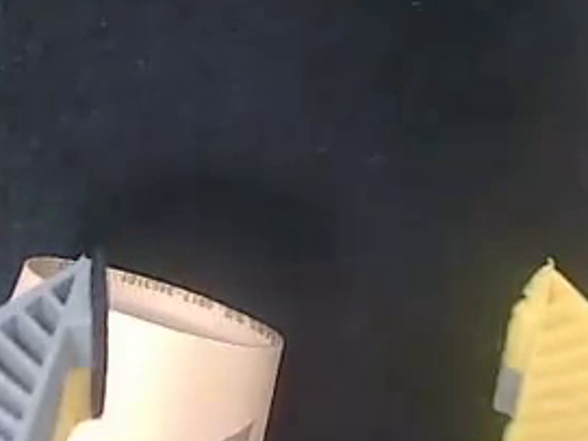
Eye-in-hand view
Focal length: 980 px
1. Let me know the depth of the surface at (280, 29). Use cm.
I'd say 20.8cm.
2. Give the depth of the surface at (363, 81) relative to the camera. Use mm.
About 214mm.
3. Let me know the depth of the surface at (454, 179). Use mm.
Depth: 221mm.
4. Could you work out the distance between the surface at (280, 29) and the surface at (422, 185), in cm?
The distance is about 4.7cm.
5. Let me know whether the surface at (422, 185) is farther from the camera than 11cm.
Yes.
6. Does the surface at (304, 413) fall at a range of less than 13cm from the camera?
No.
